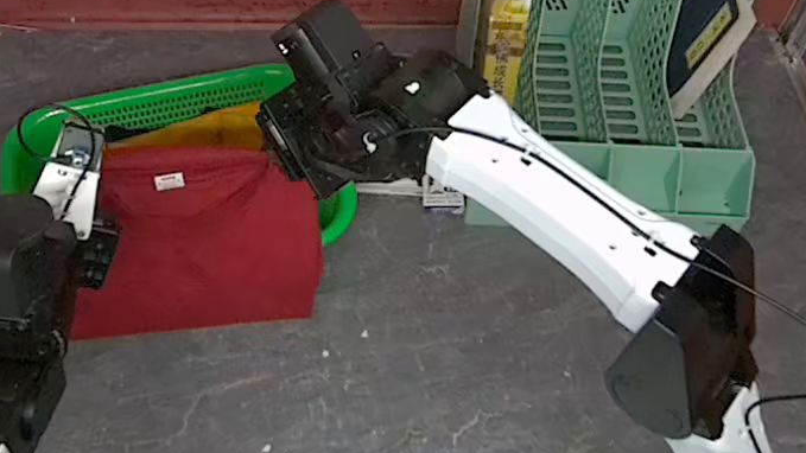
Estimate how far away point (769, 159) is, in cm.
110.5
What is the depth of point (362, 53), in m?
0.653
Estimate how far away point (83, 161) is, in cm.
63.5
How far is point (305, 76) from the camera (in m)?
0.670
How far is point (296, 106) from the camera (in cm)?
75.8
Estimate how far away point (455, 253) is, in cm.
101.0
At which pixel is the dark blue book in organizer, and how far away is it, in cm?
(717, 16), 104.0 cm
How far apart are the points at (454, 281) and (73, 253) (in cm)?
46.3
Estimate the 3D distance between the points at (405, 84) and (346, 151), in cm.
11.3
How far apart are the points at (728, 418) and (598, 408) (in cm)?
33.7
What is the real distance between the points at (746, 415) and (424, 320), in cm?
41.0
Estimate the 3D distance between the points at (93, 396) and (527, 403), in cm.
45.2
